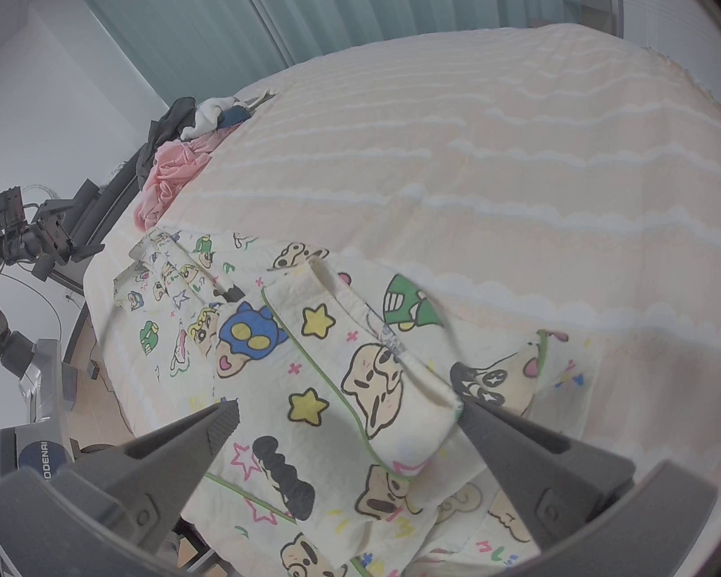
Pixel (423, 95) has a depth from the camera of 299 millimeters.
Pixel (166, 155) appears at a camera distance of 405 millimeters.
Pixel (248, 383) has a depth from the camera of 126 millimeters.
